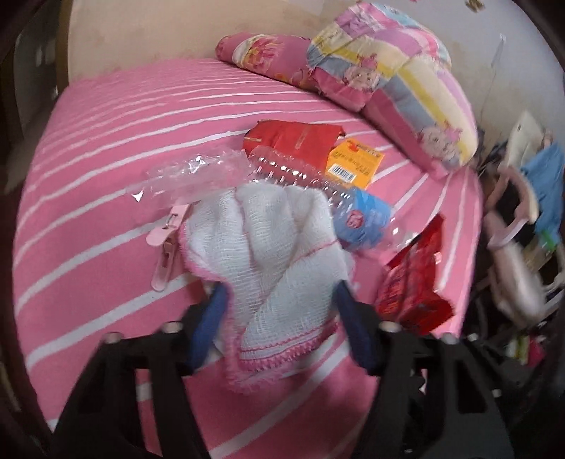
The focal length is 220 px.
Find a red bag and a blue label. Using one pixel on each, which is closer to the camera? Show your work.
Red bag: pixel (307, 142), depth ~ 26.4 cm
Blue label: pixel (360, 224), depth ~ 20.5 cm
Comparison: 20.5 < 26.4
Answer: blue label
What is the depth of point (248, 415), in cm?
10.9
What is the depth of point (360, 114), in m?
0.612
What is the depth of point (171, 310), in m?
0.145
